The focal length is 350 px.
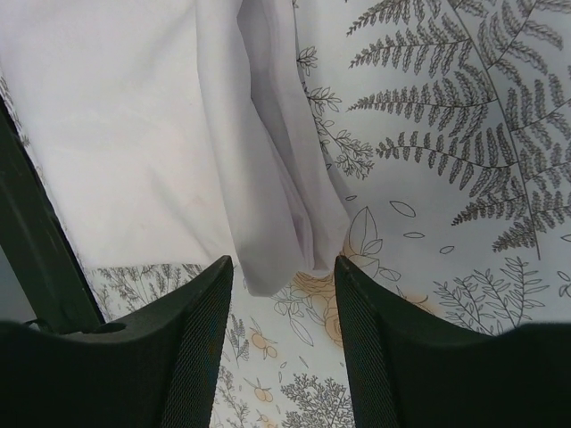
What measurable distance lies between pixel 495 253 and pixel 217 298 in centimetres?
11.5

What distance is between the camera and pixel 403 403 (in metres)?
0.063

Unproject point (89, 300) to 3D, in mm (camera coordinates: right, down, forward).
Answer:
(-183, 77, 324)

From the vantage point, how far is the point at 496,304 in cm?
15.2

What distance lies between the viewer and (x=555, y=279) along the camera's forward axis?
0.138 meters

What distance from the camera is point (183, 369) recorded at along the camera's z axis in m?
0.079

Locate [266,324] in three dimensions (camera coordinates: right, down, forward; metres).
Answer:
(-0.012, 0.068, 0.223)

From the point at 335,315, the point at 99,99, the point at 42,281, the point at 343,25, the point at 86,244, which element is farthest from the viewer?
the point at 42,281

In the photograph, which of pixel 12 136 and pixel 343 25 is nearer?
pixel 343 25

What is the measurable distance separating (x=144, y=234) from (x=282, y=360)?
0.130 metres

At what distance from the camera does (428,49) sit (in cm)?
13.4

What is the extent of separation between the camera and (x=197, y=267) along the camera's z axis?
0.237 metres

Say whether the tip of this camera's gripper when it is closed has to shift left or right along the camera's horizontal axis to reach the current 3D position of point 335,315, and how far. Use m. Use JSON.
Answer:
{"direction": "right", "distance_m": 0.029}

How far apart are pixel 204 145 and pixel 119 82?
0.243ft

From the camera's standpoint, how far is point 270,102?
172 millimetres

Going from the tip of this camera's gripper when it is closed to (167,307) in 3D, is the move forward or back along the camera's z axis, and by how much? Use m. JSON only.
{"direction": "back", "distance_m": 0.059}

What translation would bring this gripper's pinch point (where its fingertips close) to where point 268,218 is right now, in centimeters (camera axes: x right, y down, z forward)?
(-0.6, -1.9, 0.2)

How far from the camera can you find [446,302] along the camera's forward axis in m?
0.162

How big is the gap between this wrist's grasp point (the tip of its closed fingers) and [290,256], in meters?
0.012

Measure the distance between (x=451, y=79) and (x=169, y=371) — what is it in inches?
5.36

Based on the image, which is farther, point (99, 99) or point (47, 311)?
point (47, 311)

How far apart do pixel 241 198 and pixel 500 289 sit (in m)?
0.118

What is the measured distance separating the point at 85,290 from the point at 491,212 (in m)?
0.332

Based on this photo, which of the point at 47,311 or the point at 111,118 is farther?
the point at 47,311

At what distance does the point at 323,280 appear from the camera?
0.191 metres

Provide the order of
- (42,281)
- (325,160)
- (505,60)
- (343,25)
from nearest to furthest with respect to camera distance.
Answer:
1. (505,60)
2. (343,25)
3. (325,160)
4. (42,281)

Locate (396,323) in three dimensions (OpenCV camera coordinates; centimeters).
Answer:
(2.5, 2.4, 7.8)
